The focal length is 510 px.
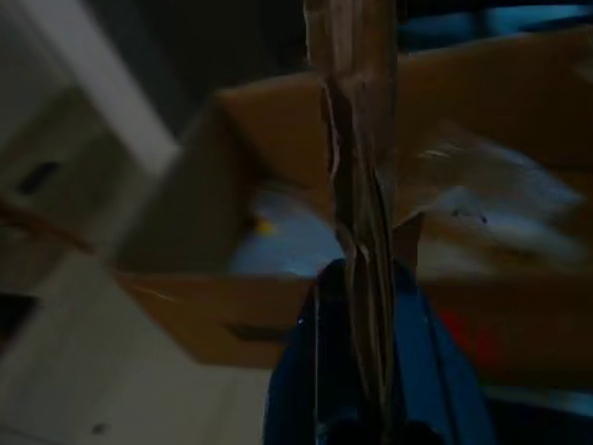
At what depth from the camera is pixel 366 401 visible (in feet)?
0.23

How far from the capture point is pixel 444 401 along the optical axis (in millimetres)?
67

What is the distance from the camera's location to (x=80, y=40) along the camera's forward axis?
0.91m

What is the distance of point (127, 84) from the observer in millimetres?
992

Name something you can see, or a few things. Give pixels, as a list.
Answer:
- strip (349, 94)

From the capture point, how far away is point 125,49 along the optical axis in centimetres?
96.1

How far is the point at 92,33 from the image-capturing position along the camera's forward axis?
2.982 feet

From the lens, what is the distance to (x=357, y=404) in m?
0.07
